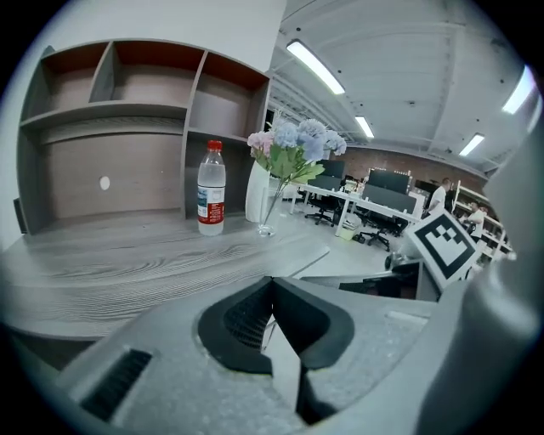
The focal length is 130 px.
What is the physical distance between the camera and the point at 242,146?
457 millimetres

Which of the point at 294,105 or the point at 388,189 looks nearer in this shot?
the point at 388,189

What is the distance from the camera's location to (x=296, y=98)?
7.411 feet

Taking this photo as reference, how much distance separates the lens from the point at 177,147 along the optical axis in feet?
1.17

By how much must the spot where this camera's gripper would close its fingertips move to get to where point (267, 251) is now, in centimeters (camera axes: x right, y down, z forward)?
(-1.9, 3.1, 17.1)

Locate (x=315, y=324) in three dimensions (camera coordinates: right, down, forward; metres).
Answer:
(0.024, 0.060, 0.055)

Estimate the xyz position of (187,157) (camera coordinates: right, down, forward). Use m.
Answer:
(-0.302, -0.204, 0.385)

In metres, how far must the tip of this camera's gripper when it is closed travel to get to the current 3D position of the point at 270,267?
0.13

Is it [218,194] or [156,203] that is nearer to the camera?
[218,194]

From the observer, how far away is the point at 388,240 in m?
1.94

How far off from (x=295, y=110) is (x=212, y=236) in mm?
4182

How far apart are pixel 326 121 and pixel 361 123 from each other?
3.665 feet

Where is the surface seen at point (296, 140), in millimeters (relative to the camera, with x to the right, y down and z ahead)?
(42, -129, 203)

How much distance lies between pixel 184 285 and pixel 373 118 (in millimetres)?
4283

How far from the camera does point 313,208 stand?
12.121 feet

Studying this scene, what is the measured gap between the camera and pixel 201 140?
379mm

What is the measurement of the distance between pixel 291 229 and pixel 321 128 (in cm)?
30.1

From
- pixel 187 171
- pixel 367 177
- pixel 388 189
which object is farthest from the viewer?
pixel 367 177

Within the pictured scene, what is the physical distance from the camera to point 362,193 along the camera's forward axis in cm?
174.2

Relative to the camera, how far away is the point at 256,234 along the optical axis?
1.150 ft

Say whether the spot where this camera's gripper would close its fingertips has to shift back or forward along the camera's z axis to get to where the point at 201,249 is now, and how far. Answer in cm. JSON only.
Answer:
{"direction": "forward", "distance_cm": 13.6}

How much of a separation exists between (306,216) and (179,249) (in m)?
2.86

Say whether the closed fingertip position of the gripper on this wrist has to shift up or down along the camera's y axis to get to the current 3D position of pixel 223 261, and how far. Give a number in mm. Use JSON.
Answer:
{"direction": "down", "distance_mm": 36}

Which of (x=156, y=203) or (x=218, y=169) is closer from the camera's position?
(x=218, y=169)

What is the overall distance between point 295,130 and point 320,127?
5.5cm

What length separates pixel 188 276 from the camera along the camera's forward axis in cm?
17.4

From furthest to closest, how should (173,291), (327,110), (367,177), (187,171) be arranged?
(327,110) → (367,177) → (187,171) → (173,291)
